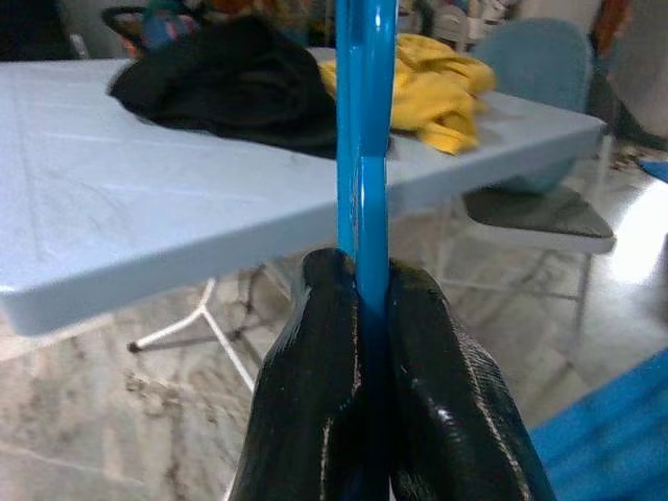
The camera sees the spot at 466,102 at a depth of 50.4 centimeters.
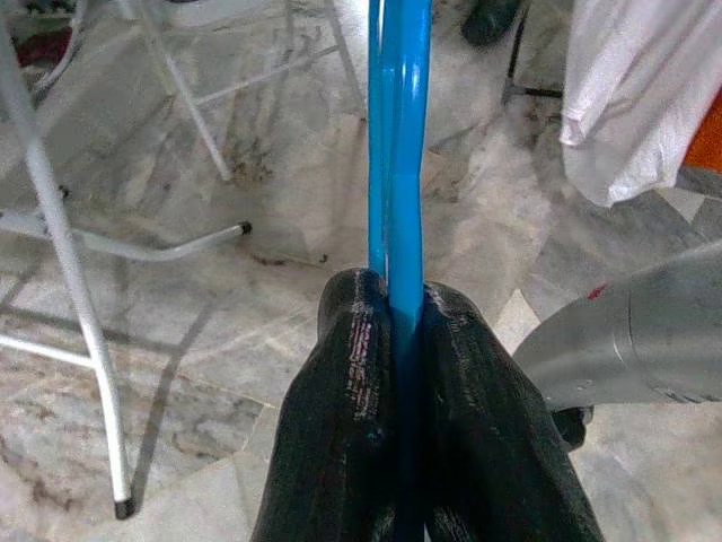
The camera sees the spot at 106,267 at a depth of 102.3 centimeters.
